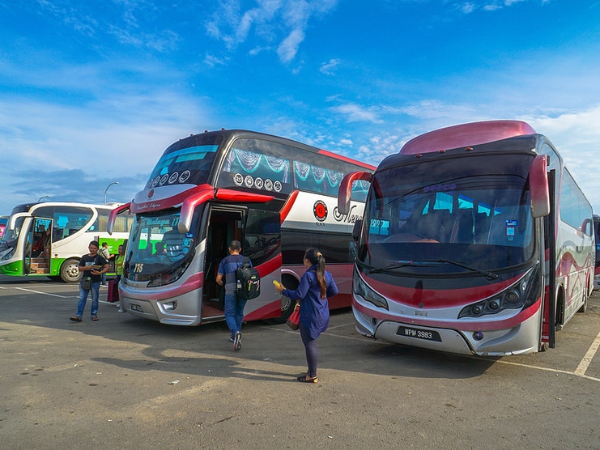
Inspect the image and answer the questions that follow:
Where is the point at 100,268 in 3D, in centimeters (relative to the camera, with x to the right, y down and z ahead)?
(-428, 93, 982)

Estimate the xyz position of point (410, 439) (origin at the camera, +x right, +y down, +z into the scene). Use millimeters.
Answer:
(990, 1926, 4083)

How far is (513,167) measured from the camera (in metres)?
6.24

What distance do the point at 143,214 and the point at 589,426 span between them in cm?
825

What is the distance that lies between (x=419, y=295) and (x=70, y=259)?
59.5ft

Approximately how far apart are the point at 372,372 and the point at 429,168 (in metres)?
3.15

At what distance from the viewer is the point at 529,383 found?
591 centimetres

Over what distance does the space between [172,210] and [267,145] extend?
2.60m

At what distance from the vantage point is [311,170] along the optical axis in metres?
11.1

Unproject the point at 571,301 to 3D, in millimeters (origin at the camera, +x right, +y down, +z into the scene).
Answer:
(5409, 1525, 9005)

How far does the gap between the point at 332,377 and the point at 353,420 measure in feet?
4.98

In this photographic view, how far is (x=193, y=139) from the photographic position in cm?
960

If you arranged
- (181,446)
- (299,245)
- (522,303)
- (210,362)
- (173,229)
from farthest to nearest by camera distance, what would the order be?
(299,245)
(173,229)
(210,362)
(522,303)
(181,446)

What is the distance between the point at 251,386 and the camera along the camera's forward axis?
18.3 ft

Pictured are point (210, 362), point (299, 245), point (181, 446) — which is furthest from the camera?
point (299, 245)

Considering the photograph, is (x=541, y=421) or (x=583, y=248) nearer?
(x=541, y=421)

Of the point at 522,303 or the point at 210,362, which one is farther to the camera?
the point at 210,362

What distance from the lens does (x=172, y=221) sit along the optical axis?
29.0ft

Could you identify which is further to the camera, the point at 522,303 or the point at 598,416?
the point at 522,303

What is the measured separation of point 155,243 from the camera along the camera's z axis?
908cm

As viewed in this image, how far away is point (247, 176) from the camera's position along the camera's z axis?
9.40 meters

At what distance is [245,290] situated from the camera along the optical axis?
746 cm

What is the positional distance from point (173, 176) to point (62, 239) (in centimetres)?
1312
